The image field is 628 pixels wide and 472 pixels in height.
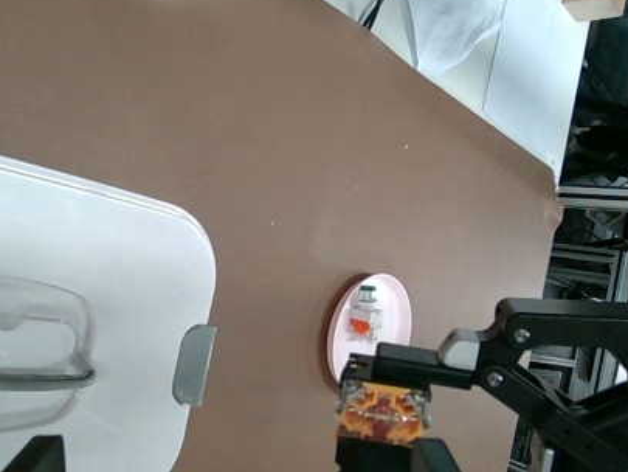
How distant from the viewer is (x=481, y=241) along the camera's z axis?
1125mm

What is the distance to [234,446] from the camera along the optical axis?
2.365ft

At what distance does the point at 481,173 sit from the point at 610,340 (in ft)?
2.968

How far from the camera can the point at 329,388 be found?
842 mm

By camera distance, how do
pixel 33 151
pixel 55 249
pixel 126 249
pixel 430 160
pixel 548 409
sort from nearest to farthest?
1. pixel 548 409
2. pixel 55 249
3. pixel 126 249
4. pixel 33 151
5. pixel 430 160

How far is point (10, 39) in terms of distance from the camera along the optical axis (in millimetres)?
485

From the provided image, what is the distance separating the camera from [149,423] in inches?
17.44

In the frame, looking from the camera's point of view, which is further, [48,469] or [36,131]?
[36,131]

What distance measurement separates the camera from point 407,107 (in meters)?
0.912

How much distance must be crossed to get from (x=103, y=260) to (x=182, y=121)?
25.5 centimetres

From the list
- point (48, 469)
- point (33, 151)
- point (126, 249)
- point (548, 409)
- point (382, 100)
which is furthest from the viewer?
point (382, 100)

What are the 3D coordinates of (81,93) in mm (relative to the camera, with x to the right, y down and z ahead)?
(-212, -129, 535)

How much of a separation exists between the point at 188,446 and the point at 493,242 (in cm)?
72.6

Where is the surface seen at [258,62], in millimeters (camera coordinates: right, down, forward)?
(-65, -198, 687)

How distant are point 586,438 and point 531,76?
1.112m

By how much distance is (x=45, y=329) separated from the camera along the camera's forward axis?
378 mm

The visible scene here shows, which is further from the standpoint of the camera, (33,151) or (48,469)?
(33,151)

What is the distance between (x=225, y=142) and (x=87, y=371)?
1.130ft

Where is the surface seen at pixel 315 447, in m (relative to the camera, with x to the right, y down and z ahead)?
(0.001, 0.294, 0.832)

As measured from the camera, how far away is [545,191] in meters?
1.314

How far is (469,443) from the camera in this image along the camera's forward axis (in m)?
1.185

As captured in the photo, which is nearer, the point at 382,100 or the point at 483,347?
the point at 483,347

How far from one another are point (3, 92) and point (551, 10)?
112.0 centimetres
